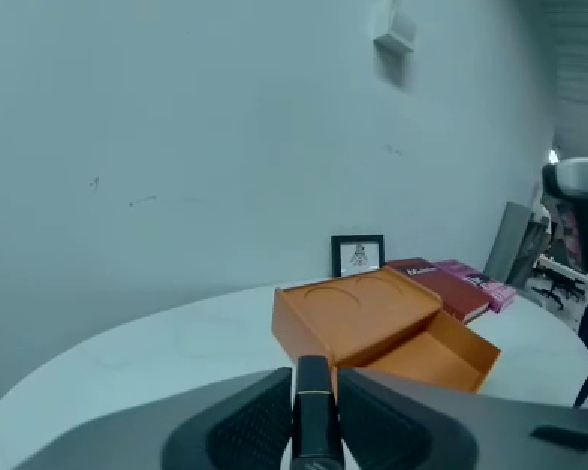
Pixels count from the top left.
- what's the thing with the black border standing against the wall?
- it's a small framed picture.
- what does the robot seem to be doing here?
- it seems to be holding a small dark tube in its gripper over a table.
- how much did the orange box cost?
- can't tell from the photo
- closer to camera: the spot at pixel 308,141 or the black lipstick tube located at 314,419? Reply in plain English.
- The black lipstick tube located at 314,419, I think.
- what depth is the spot at pixel 310,297 at
(in centimeters) Reply in plain English.
- Roughly 32.1 cm from the viewpoint.
- Estimate the camera's range to the spot at pixel 340,211. (in centimeters) Reply in plain English.
- 49.0 cm.
- How far is the spot at pixel 308,141 to the black lipstick tube located at 314,419, in centimeters? Reply in plain English.
- Roughly 42.1 cm.
